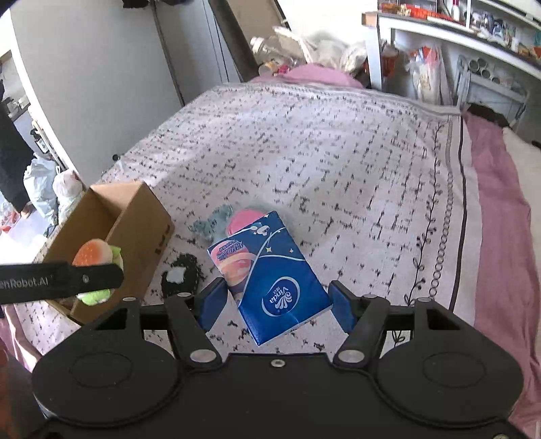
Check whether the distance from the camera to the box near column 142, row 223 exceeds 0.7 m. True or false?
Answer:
False
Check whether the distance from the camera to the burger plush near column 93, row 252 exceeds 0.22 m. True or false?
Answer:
False
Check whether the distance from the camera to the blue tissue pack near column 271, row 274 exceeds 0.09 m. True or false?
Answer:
True
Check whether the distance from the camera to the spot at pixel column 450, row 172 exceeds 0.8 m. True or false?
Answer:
False
